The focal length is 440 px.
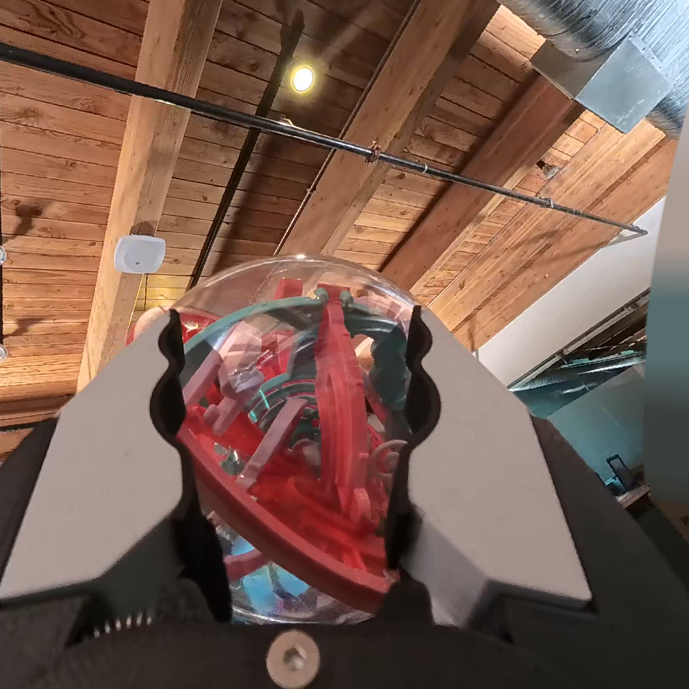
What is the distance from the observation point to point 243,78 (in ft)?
7.17

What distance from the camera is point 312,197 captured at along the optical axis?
3013mm

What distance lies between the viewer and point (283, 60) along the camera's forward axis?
219.6cm

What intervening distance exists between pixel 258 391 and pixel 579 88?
2.55 m

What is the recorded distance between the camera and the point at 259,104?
91.54 inches

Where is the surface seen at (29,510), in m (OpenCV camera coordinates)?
(-0.051, 0.027, 0.064)

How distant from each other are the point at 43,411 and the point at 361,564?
14.552 ft

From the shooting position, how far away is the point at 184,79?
1.71 metres

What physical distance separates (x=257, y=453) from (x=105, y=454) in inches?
2.30

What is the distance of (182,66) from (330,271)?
194.3 centimetres

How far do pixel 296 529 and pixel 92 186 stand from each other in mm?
2678

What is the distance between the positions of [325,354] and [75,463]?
0.298 ft

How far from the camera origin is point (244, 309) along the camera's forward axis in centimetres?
15.6

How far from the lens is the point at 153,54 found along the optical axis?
1.77m

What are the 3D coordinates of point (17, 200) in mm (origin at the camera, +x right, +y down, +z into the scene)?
(-1710, -743, 2100)

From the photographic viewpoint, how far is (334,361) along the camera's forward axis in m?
0.15

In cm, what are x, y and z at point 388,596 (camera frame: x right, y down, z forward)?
(0.5, 3.4, 5.9)

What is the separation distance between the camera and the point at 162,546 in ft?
0.21
